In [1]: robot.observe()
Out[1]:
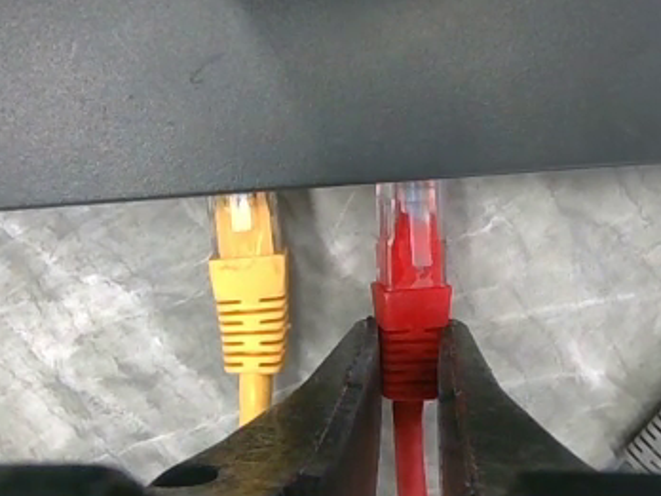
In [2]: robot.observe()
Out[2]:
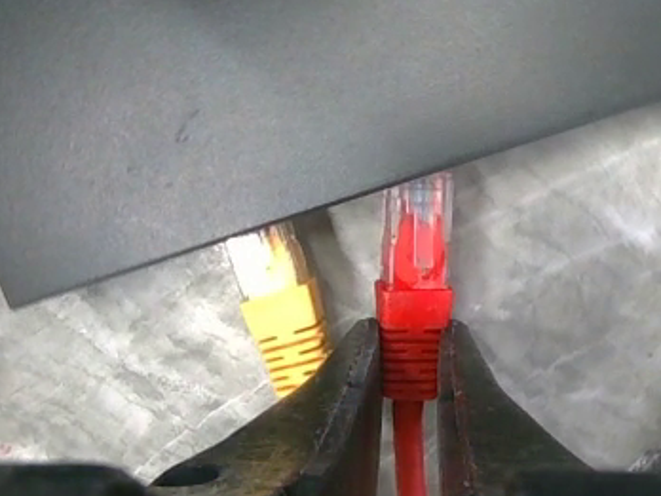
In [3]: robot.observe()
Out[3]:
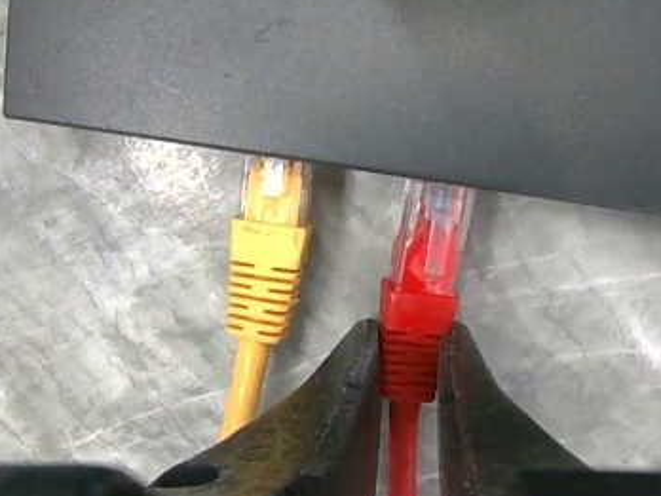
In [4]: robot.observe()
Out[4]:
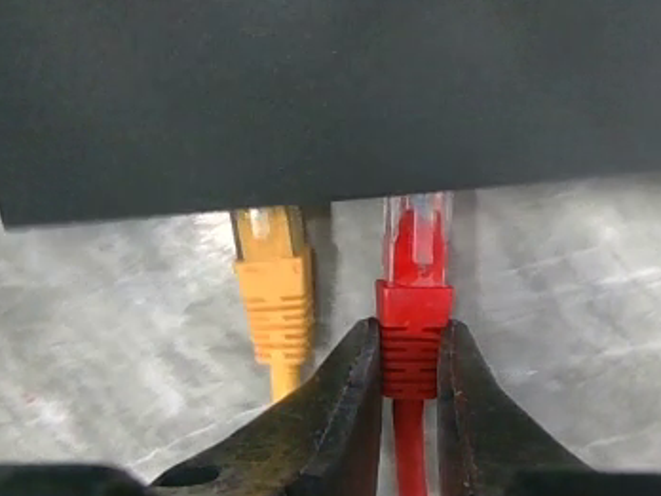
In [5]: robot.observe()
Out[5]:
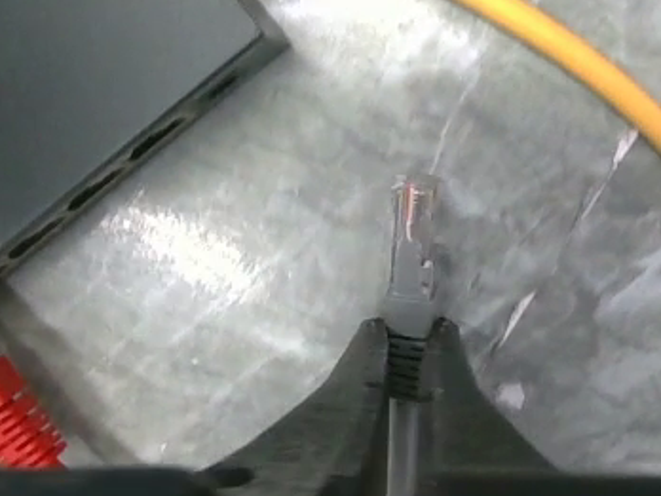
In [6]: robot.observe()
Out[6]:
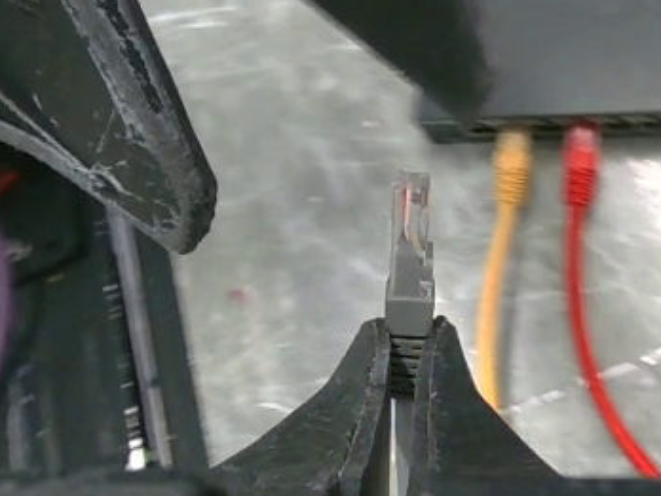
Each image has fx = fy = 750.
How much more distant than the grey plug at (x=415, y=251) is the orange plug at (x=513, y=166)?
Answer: Roughly 16.4cm
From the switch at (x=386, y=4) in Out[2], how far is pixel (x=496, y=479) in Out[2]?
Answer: Roughly 7.9cm
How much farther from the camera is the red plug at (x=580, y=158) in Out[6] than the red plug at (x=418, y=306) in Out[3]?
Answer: 15.6cm
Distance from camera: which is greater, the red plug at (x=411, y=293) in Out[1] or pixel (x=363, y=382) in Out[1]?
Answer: The red plug at (x=411, y=293) in Out[1]
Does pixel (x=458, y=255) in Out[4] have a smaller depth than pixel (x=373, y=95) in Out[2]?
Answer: No
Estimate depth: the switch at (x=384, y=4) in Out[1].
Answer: Roughly 11.6cm
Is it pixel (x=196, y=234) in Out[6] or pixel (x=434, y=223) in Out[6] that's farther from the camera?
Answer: Pixel (x=434, y=223) in Out[6]
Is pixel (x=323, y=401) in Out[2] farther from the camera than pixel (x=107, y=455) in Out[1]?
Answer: No
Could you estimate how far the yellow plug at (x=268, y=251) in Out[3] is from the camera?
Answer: Roughly 13.6cm
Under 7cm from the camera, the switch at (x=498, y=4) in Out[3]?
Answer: No
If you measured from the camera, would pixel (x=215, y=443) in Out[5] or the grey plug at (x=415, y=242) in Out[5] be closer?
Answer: The grey plug at (x=415, y=242) in Out[5]
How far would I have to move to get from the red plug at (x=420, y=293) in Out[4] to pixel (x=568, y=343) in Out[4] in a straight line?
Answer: Roughly 3.6cm
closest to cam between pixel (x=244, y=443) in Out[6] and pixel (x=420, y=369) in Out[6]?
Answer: Pixel (x=420, y=369) in Out[6]
